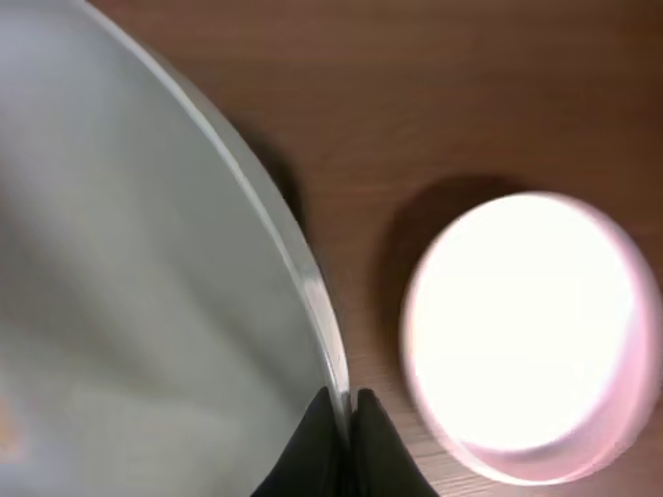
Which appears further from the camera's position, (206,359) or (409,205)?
(409,205)

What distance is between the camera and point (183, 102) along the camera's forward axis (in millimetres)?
106

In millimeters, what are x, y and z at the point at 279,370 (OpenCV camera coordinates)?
(-13, 30, 110)

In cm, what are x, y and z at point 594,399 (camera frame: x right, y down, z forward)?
(18.4, 10.6, 30.5)

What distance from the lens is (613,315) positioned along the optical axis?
0.32 meters

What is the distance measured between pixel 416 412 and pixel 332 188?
0.505 ft

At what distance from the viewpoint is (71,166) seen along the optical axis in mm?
125

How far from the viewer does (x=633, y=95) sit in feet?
1.18

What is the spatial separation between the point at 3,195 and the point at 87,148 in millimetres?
37

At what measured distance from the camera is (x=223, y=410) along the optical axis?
0.12 meters

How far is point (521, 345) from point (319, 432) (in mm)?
265

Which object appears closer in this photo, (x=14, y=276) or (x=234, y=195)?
(x=234, y=195)

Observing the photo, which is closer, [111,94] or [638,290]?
[111,94]

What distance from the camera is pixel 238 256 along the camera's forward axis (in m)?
0.11

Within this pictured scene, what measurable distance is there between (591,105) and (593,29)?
0.229ft

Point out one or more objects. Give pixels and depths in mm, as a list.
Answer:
- plate [89,249]: 129 mm

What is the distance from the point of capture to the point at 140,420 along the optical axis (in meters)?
0.14

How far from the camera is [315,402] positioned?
85mm
